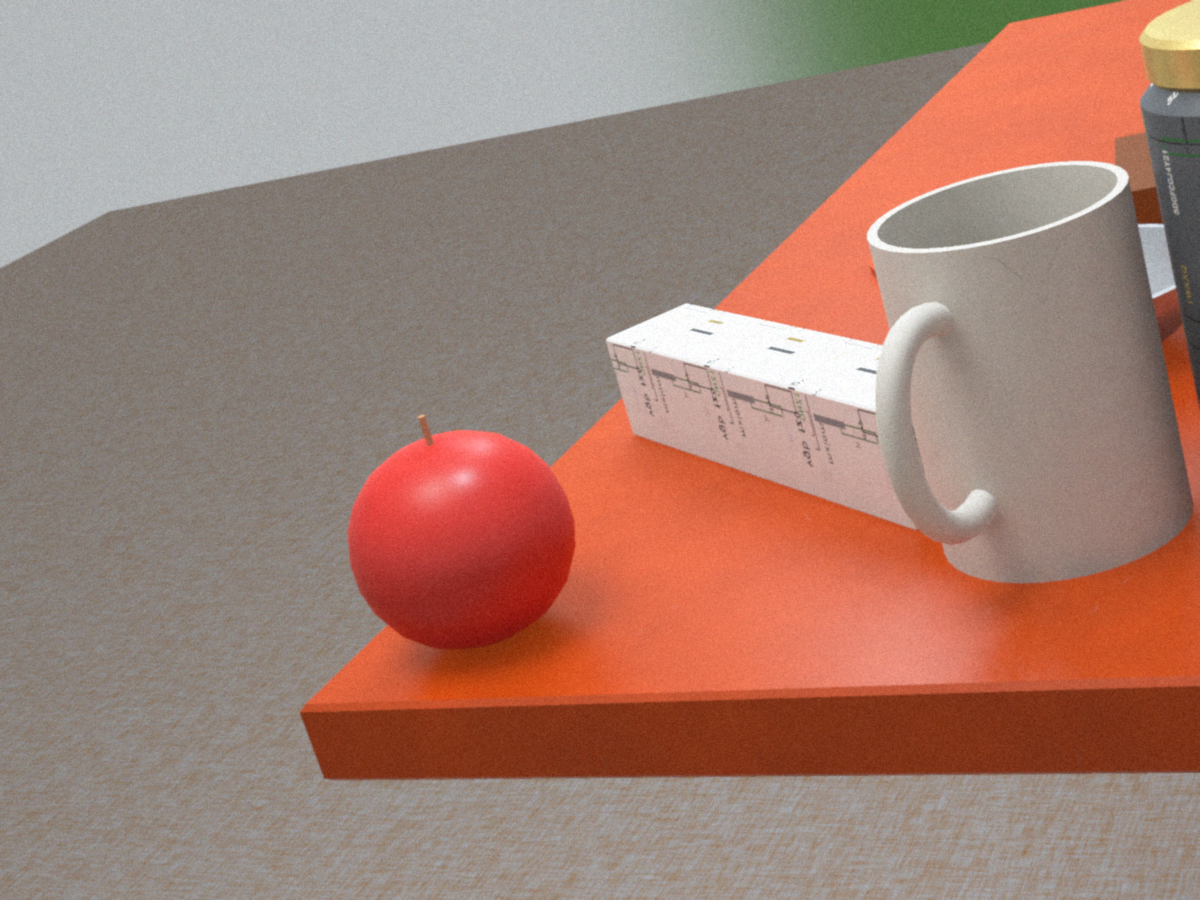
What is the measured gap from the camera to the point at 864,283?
951 millimetres

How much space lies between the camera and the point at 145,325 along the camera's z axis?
16.340 ft

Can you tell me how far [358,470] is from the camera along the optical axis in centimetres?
343.3

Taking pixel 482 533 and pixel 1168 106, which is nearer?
pixel 1168 106

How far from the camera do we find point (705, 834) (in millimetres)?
2024

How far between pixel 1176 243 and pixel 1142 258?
14mm

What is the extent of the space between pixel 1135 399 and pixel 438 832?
5.488ft

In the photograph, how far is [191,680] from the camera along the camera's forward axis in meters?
2.774

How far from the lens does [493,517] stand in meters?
0.648

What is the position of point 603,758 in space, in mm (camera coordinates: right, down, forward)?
(1, 96, 633)

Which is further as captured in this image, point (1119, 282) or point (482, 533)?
point (482, 533)

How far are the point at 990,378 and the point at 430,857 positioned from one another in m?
1.634

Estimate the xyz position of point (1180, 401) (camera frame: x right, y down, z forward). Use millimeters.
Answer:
(203, -17, 713)

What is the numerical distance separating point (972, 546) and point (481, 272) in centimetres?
393.0

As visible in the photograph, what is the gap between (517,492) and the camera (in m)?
0.655

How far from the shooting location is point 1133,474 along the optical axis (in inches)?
23.69

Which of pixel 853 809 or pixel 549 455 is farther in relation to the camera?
pixel 549 455
